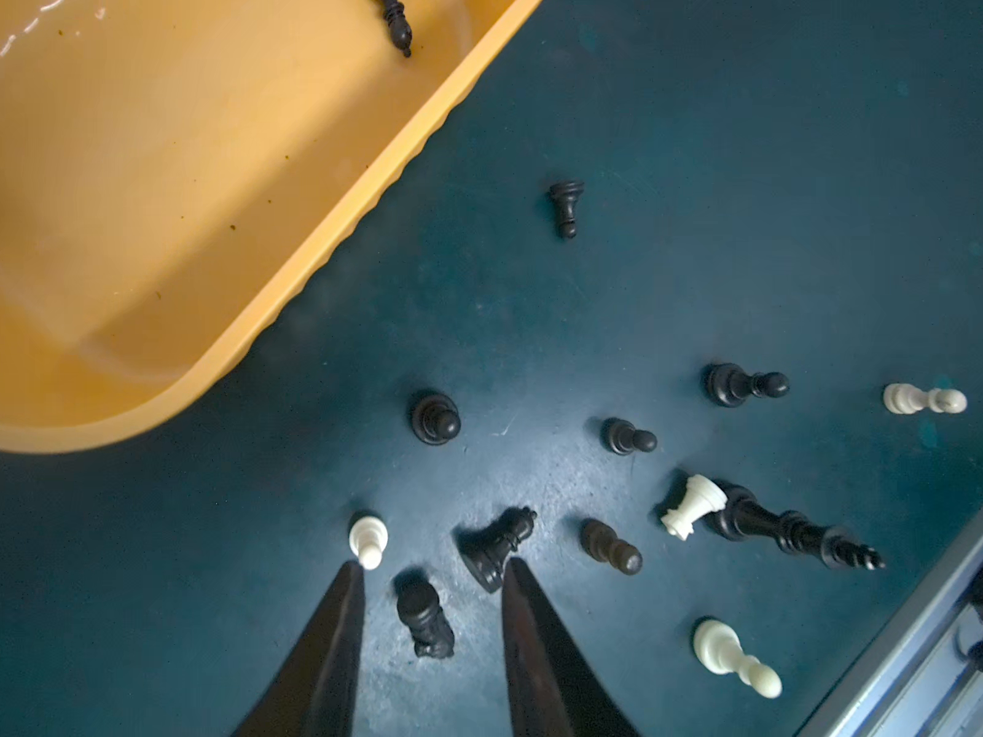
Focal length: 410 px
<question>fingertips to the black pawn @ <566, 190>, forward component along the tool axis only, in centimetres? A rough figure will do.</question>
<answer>14 centimetres</answer>
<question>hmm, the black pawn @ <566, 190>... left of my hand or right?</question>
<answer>right</answer>
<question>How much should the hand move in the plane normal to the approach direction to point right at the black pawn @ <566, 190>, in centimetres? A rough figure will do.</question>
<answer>right 6 centimetres / up 7 centimetres</answer>
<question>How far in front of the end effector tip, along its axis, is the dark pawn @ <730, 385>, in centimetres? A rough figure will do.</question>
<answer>11 centimetres</answer>
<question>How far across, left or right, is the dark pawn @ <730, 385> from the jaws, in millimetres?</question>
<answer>right 144 millimetres</answer>
